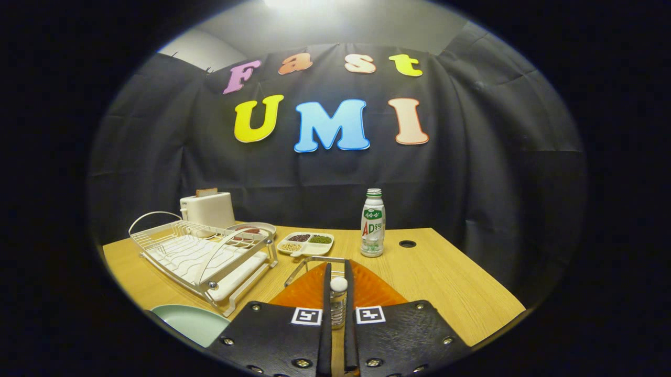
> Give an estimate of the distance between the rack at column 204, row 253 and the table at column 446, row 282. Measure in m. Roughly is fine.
0.58
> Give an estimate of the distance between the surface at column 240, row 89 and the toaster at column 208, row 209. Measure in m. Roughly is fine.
0.89
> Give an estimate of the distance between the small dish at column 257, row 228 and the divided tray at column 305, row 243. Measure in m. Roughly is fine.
0.25
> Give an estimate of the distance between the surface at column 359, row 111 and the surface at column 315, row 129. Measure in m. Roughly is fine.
0.23
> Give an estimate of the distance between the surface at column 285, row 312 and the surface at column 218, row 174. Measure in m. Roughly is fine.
0.99
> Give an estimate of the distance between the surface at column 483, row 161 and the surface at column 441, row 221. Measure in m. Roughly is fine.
0.40
